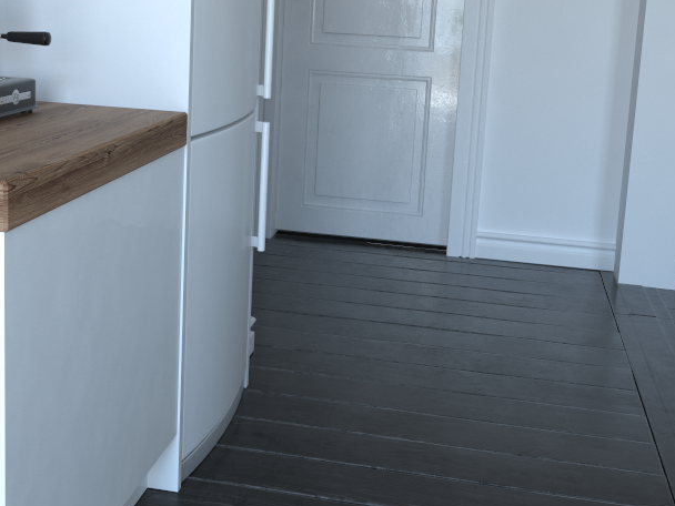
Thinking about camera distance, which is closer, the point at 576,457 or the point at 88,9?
the point at 88,9

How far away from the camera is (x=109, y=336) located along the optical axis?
1.78 meters

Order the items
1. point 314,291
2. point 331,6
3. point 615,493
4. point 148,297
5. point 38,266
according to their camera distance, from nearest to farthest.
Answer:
point 38,266, point 148,297, point 615,493, point 314,291, point 331,6

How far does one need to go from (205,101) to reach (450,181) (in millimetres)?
2334

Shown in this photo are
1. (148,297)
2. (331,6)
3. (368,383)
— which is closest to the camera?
(148,297)

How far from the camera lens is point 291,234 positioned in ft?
15.2

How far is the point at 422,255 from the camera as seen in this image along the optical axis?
170 inches

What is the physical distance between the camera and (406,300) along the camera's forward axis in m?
3.73

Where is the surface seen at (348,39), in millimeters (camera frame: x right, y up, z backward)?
(48, 945, -4259)

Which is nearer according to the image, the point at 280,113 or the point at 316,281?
the point at 316,281

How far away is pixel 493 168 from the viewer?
4240 millimetres

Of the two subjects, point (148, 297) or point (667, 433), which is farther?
point (667, 433)

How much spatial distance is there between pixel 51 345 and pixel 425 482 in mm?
1167

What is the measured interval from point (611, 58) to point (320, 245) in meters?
1.48

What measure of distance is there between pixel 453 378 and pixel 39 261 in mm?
1800

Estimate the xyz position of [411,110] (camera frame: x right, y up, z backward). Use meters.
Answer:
(0.33, 0.63, -4.29)

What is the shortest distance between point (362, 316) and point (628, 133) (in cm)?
142

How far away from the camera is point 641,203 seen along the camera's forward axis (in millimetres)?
3981

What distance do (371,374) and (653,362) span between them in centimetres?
94

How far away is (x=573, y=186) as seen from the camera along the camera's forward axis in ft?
13.8

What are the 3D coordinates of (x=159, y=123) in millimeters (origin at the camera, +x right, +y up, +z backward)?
(-351, 254, -1899)

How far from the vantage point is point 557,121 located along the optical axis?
4145mm

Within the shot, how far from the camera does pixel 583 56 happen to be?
160 inches
